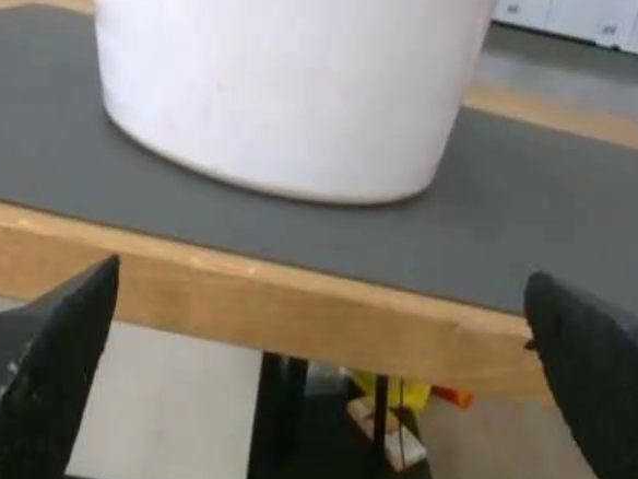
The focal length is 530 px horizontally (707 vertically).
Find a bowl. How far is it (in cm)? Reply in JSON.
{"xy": [280, 59], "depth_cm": 21.5}
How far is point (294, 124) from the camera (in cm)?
22.9
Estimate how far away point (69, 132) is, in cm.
26.3
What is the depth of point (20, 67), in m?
0.340
